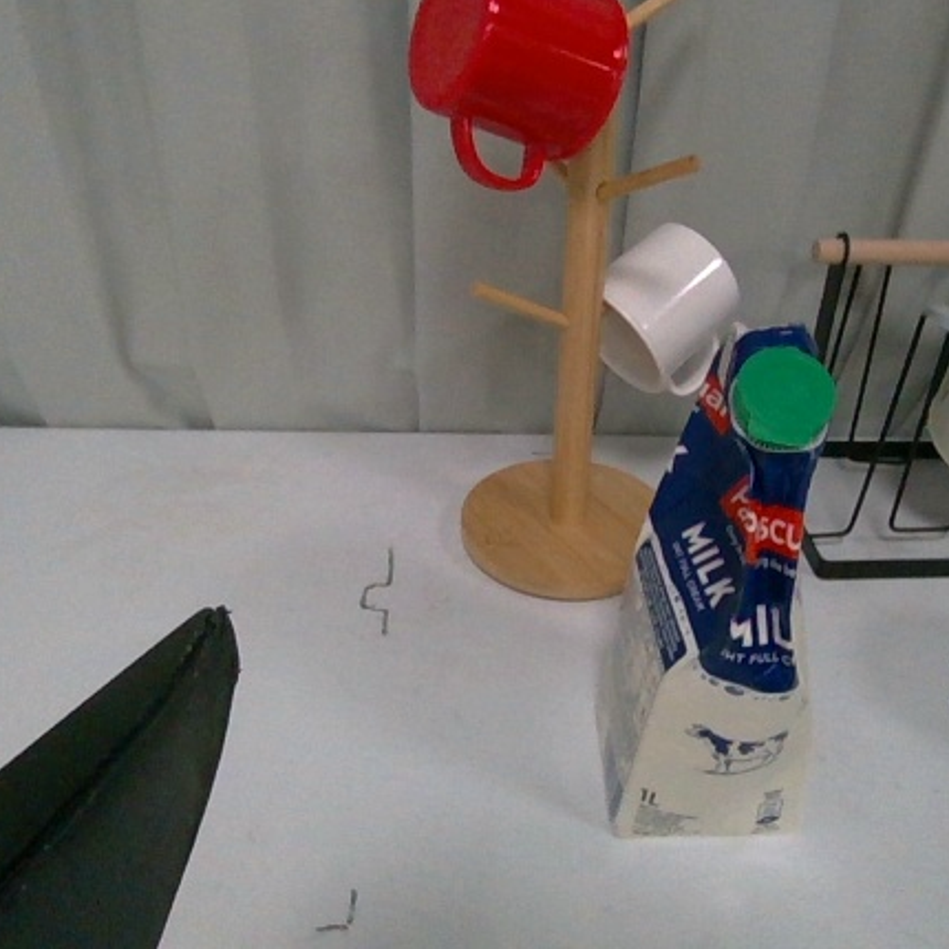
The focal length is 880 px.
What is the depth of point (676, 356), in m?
0.47
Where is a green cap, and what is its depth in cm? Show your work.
Pixel: (786, 391)
Opposite edges: (733, 397), (835, 397)
Apparent size = 835 - 733 = 102 px
True size ~ 3.0 cm
Distance from the camera = focal length * true size / apparent size = 880 * 3.0 / 102 = 25.9 cm
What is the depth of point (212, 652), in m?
0.09
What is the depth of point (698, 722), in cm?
30.4
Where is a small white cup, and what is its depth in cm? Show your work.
Pixel: (672, 288)
Opposite edges: (626, 380), (703, 236)
Apparent size = sqrt((703 - 626)**2 + (380 - 236)**2) = 163 px
True size ~ 9.1 cm
Distance from the camera = focal length * true size / apparent size = 880 * 9.1 / 163 = 49.1 cm
